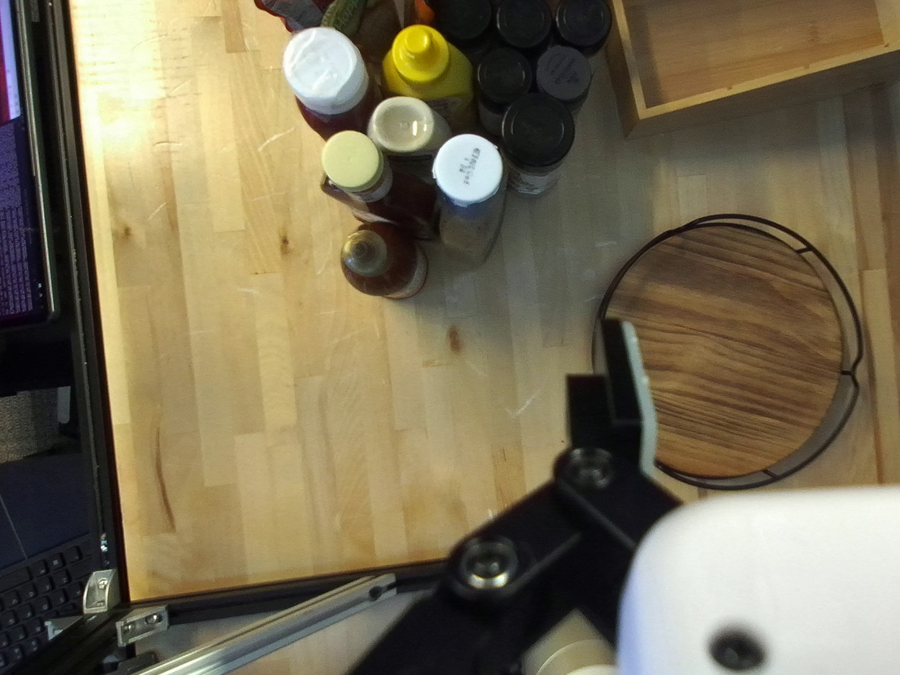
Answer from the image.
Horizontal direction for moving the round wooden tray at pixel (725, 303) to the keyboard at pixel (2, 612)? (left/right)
left
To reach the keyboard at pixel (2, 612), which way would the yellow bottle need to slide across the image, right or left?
left
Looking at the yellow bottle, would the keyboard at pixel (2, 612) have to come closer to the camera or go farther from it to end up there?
closer
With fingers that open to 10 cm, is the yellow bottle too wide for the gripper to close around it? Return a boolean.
False
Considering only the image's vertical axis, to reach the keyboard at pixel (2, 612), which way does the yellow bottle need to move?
down
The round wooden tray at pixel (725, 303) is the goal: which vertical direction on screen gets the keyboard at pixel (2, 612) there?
up
